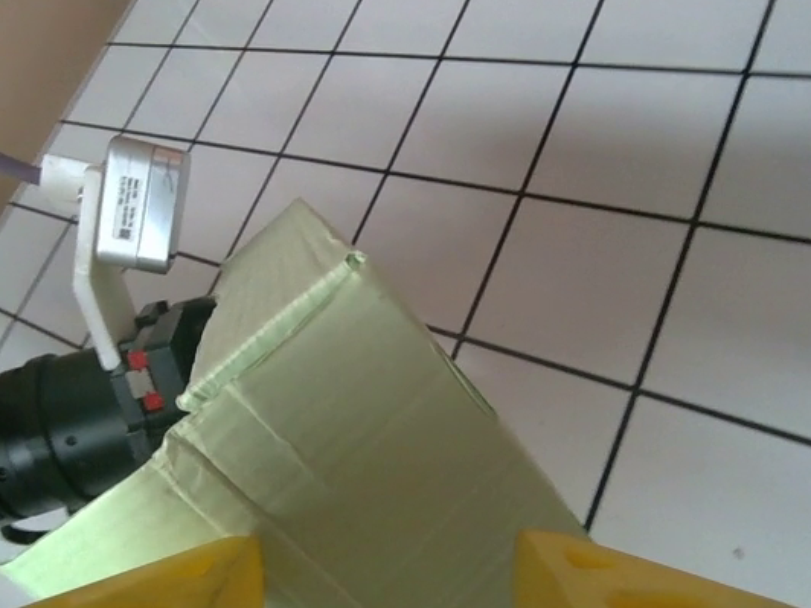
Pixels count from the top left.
Looking down the gripper's axis, how far ahead of the tips is the box located at (372, 459)? -> 0.9 centimetres
how much do we translate the arm in the plane at right angles to the fingers to target the box located at (372, 459) -> left 0.2 centimetres and up 1.3 centimetres
